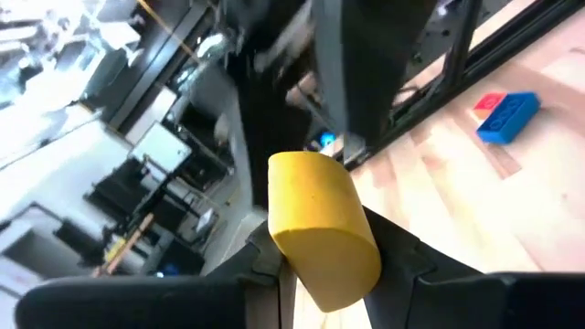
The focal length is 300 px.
**Which direction, as seen by the camera, would carry the yellow block at (x=320, y=229) away from the blue block at (x=503, y=126) rather than toward it: right or left?**
left

**If the blue block at (x=503, y=126) were slid straight up to the top edge of the photo, would it still be in the right half?**
yes

**In a depth map coloured red for near and blue for far, would the yellow block at (x=320, y=229) be redder than the blue block at (x=503, y=126)?**
yes

**If fog creeps into the image from the bottom edge, which of the blue block at (x=503, y=126) or the yellow block at (x=320, y=229) is swallowed first?**
the yellow block

**If the image is read out row by row starting from the top, is the blue block at (x=503, y=126) reached before the yellow block at (x=320, y=229)?**
yes

**Is the claim 'the blue block at (x=503, y=126) is nearer the camera than the yellow block at (x=320, y=229)' true?**
no

